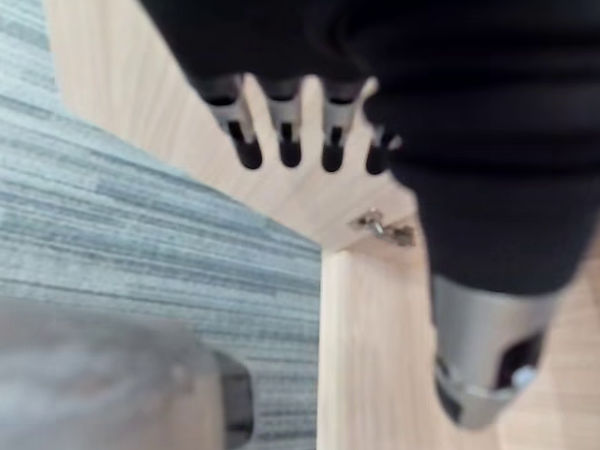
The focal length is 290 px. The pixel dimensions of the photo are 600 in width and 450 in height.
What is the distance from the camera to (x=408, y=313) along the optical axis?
49.5cm

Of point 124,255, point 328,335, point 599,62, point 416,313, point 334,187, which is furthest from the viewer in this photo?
point 416,313

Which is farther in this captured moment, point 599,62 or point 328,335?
point 328,335

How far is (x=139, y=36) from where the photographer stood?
248 millimetres

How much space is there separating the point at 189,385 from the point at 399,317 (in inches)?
16.42

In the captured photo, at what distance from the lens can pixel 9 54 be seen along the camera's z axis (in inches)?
16.12

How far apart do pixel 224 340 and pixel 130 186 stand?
0.820 ft

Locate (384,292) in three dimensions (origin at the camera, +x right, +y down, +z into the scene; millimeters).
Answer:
(143, 114, 486)

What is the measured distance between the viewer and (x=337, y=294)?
46.2 cm

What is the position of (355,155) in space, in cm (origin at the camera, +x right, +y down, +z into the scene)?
(5.6, -7.0, 29.3)

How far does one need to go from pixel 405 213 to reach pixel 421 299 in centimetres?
24.3

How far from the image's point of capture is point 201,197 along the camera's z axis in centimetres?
46.2

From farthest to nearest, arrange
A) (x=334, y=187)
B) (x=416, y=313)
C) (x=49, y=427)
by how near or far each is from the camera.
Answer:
1. (x=416, y=313)
2. (x=334, y=187)
3. (x=49, y=427)

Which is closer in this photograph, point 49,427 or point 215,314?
point 49,427

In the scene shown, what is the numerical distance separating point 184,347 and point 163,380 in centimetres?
1.9

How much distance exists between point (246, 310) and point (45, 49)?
1.553ft

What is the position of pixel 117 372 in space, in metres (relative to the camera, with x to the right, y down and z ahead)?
(-0.079, 0.064, 0.129)

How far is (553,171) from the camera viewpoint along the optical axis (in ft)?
0.108

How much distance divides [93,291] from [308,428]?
336 mm

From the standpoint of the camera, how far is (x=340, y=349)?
1.387ft

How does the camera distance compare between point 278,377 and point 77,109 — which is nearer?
point 77,109

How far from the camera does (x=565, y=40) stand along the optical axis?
3.0 cm

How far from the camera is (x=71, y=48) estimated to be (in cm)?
27.7
